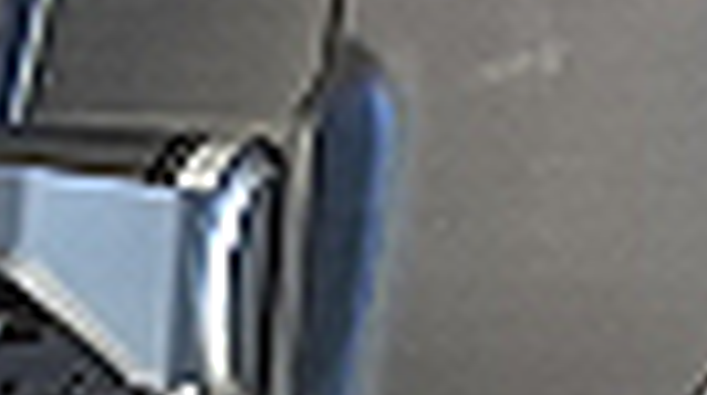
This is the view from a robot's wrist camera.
From the lens, point column 265, row 369 is about 37.8 centimeters away.
The z-distance from the camera to point column 88, row 265 is 30.4 centimeters.
The distance between the lens and point column 140, row 317 is 32.2 centimeters.
Point column 181, row 337 and point column 140, row 317 are 2.3 centimeters apart.
The distance from point column 681, row 296 to point column 327, row 88 is 16.7 centimeters.
Taking depth into account, point column 88, row 265 and point column 36, row 254 are 2.2 centimeters apart.
In this image, the depth of point column 181, row 337 is roughly 34.0 centimeters.
Measured from the camera, the closer of point column 36, row 254 and point column 681, row 296 is point column 36, row 254.
